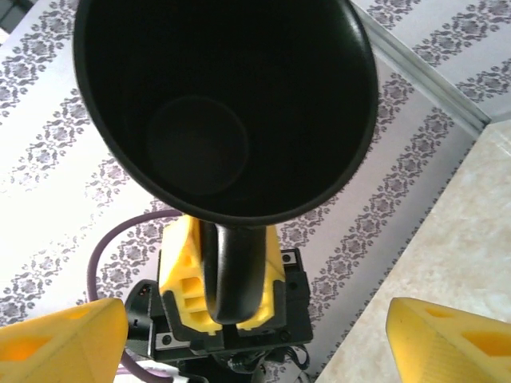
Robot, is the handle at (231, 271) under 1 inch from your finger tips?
yes
